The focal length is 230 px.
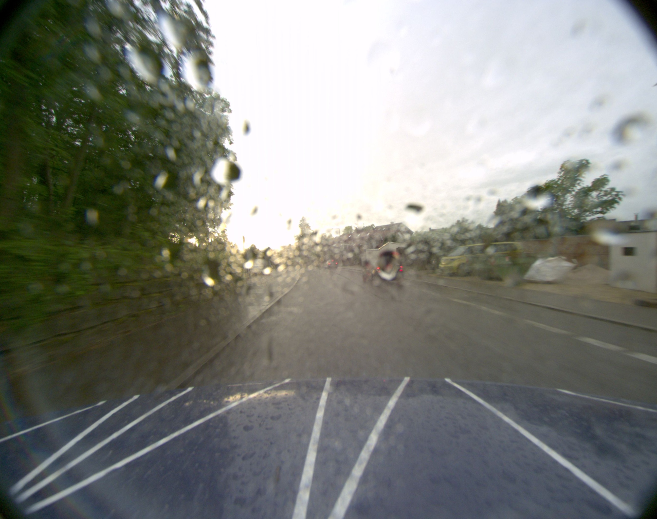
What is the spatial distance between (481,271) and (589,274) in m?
3.62

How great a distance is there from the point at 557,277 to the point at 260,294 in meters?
12.3

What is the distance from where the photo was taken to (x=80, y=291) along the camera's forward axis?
13.9 ft

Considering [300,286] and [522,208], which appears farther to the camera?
[522,208]

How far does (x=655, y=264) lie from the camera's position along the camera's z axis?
22.4ft

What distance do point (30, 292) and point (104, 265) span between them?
4.88 feet

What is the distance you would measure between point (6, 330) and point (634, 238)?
580 inches

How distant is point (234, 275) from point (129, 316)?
21.5ft

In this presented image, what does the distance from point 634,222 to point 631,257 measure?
105 feet

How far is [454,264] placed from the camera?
13.3m

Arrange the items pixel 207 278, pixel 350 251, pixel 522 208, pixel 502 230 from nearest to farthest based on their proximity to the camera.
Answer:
1. pixel 207 278
2. pixel 502 230
3. pixel 522 208
4. pixel 350 251

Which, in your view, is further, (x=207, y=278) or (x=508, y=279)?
(x=508, y=279)

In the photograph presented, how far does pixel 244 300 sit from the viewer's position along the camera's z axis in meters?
9.39

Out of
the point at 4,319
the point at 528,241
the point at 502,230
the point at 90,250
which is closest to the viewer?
the point at 4,319

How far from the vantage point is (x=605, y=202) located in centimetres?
1917

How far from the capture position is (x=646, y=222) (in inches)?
1078

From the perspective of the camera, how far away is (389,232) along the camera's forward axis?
177ft

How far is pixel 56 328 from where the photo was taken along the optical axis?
12.8 ft

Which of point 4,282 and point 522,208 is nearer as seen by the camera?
point 4,282

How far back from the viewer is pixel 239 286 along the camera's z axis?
11745 mm

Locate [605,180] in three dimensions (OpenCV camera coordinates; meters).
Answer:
(23.42, -6.90, 19.60)

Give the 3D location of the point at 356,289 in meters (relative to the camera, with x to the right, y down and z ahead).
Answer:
(1.30, 1.37, 11.50)

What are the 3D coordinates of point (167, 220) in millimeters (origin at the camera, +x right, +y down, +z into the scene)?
(-10457, -2671, 14866)
